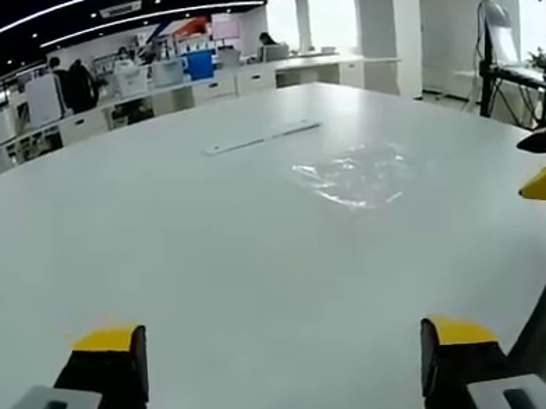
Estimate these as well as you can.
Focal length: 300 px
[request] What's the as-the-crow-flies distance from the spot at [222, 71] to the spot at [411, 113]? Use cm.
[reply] 245.3 cm
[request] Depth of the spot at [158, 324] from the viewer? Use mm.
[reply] 237 mm
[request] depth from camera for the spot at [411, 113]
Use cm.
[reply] 77.1 cm
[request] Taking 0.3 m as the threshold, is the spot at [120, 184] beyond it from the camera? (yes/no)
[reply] Yes
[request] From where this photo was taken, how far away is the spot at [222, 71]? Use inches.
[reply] 108.9 in
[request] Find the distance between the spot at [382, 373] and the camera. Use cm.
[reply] 17.5 cm
